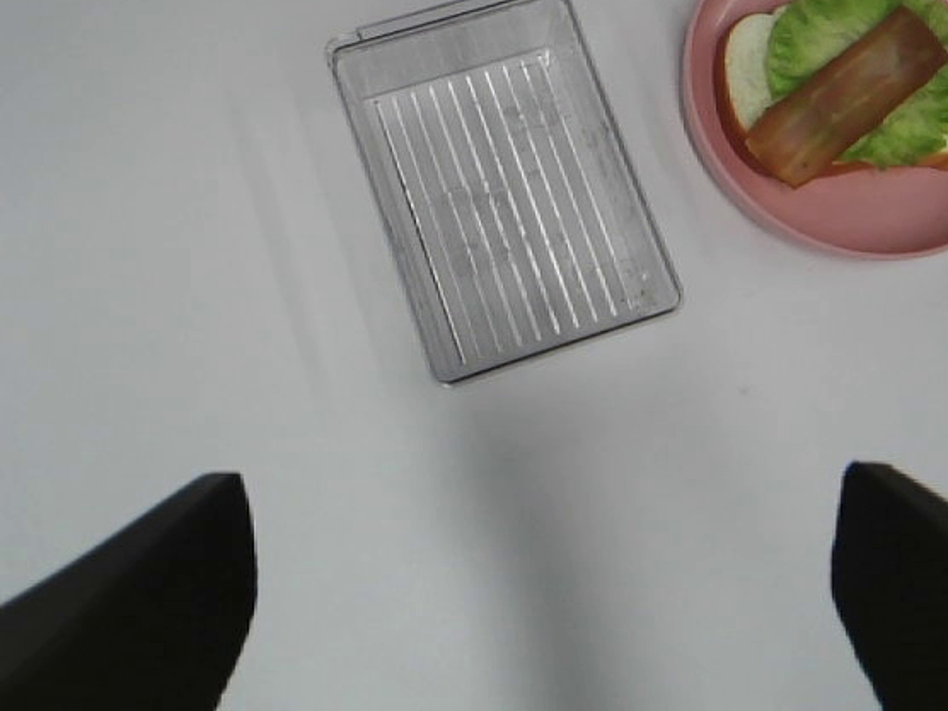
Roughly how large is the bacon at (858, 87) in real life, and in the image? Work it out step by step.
Physical size ≈ 12.3 cm
Opposite edges: (765, 166), (928, 29)
Size in the image = √((928 - 765)² + (166 - 29)²) = 213 px
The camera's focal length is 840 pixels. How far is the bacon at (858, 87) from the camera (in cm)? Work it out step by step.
Distance from the camera = focal length · physical size / size in the image = 840 · 12.3 / 213 = 48.5 cm
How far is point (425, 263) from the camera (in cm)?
46.8
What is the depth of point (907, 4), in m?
0.483
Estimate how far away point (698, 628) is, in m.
0.435
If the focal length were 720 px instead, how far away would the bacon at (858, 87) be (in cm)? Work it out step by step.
Distance from the camera = focal length · physical size / size in the image = 720 · 12.3 / 213 = 41.6 cm
